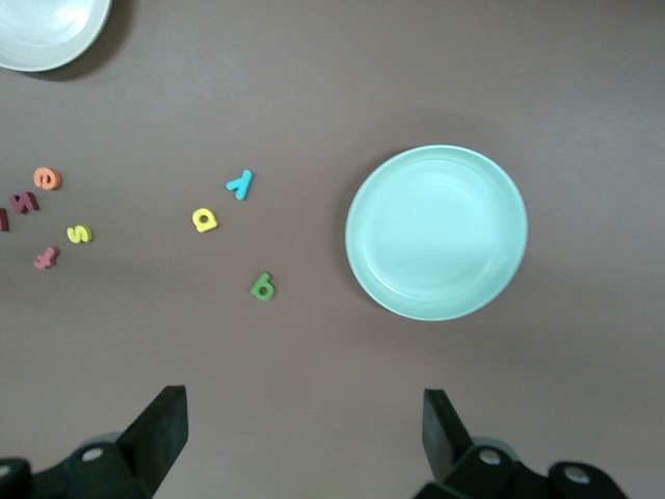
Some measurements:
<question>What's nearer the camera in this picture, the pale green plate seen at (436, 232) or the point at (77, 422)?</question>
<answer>The pale green plate seen at (436, 232)</answer>
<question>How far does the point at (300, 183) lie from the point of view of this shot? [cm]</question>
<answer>46.3 centimetres</answer>
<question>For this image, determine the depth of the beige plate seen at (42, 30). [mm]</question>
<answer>431 millimetres</answer>
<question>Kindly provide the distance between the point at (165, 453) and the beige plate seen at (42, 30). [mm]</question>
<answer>501 millimetres</answer>
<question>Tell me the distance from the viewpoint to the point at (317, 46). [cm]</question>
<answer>43.1 centimetres</answer>
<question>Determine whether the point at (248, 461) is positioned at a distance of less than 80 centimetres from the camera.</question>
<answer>Yes</answer>
